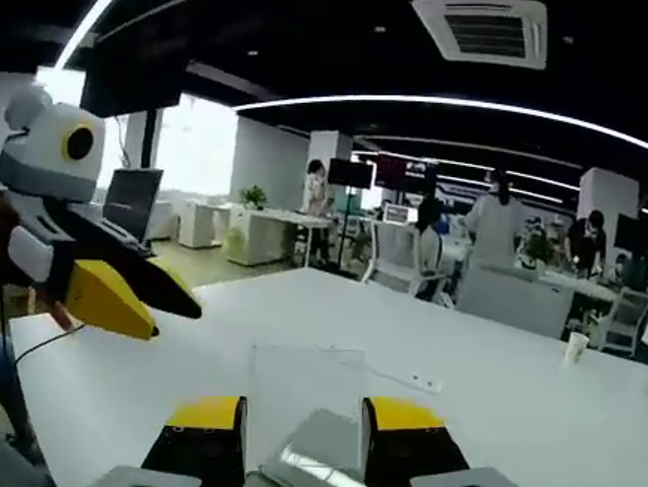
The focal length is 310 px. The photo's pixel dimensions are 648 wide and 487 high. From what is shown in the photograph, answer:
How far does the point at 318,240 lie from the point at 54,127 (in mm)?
4579

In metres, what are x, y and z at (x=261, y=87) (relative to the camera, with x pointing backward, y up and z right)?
(-4.535, 2.526, -0.946)

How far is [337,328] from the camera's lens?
800mm

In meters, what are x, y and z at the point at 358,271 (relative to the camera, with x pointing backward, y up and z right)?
(-4.583, -0.411, 0.506)

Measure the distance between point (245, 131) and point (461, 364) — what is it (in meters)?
5.689

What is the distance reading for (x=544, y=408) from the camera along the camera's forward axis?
18.63 inches

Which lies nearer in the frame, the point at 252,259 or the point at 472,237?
the point at 472,237

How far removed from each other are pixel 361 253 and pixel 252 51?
11.205ft

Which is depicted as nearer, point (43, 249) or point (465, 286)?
point (43, 249)

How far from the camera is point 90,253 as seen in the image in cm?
16.8

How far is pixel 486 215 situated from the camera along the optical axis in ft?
7.313

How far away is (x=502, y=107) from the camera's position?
10.000 ft

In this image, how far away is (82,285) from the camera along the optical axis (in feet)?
0.297

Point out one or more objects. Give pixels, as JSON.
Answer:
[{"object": "clear divider", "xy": [306, 392]}]

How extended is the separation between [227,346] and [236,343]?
26mm

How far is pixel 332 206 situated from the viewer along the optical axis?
185.15 inches

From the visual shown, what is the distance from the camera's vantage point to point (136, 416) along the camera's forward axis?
1.090 feet
